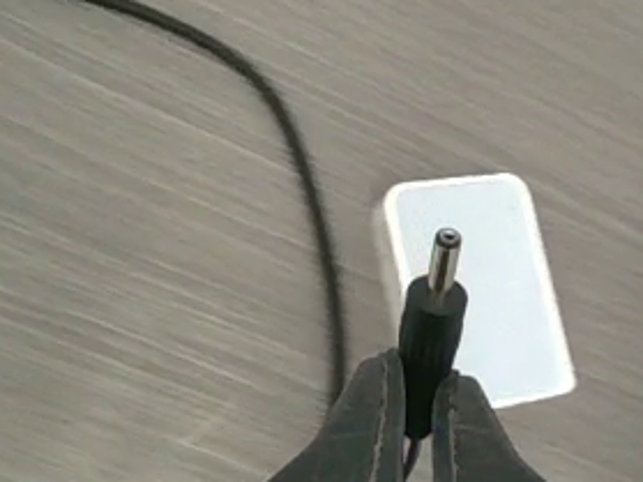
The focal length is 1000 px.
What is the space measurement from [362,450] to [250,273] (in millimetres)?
334

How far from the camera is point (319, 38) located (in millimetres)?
479

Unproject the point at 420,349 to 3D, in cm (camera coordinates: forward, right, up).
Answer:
(13.5, 1.4, -1.5)

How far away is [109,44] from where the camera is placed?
451mm

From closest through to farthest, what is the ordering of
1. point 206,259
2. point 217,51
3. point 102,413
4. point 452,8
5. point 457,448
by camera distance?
point 457,448 → point 102,413 → point 206,259 → point 217,51 → point 452,8

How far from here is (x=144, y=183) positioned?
43.7 centimetres

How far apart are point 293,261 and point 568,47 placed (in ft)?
0.634

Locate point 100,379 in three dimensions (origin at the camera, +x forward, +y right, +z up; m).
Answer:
(0.409, -0.087, -0.056)

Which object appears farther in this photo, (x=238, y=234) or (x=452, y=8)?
(x=452, y=8)

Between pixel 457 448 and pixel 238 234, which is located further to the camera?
pixel 238 234

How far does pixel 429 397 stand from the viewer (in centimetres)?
13.0

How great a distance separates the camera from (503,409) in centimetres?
44.8

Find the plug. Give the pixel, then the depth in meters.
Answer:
(429,324), 0.132 meters

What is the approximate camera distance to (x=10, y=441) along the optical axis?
0.394 m

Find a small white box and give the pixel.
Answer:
[485,294]

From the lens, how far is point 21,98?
17.11 inches

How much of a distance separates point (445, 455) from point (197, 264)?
33.4 centimetres

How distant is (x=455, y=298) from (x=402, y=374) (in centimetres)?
1.3

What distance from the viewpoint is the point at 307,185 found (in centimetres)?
45.4
